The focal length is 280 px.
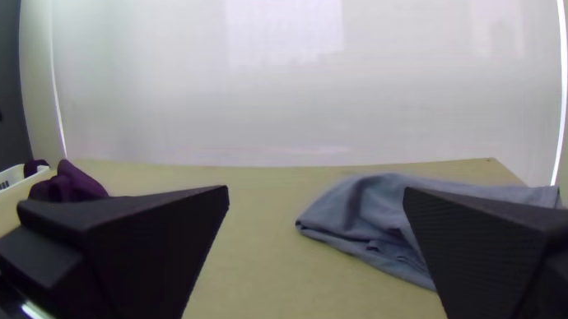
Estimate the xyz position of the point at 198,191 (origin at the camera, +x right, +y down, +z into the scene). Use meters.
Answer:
(-0.028, 0.011, 0.091)

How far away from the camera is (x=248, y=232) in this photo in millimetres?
376

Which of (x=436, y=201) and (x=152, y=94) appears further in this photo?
(x=152, y=94)

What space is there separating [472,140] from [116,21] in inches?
44.43

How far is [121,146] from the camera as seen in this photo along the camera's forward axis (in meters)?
0.894

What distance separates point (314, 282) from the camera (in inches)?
10.61

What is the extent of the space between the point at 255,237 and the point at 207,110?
48.0cm

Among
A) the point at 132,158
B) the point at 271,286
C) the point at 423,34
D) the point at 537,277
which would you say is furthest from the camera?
the point at 132,158

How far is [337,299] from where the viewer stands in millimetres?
241

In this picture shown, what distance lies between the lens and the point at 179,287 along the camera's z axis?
0.077 metres

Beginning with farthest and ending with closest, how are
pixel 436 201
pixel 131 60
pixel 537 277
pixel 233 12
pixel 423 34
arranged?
pixel 131 60, pixel 233 12, pixel 423 34, pixel 436 201, pixel 537 277

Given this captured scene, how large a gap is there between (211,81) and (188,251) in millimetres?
695

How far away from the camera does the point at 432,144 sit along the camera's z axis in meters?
0.612

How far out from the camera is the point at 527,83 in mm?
488

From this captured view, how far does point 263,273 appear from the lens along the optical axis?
293mm

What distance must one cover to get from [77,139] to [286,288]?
3.806ft

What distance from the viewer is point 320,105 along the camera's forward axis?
0.660 m

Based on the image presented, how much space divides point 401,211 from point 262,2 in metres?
0.579

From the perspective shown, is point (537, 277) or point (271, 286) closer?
point (537, 277)

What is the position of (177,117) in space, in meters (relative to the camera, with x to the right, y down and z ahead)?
(-0.314, -0.115, 0.782)

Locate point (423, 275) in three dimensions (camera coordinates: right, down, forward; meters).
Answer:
(0.130, 0.117, 0.234)

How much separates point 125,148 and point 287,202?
72.5cm

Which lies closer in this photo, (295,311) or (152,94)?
(295,311)
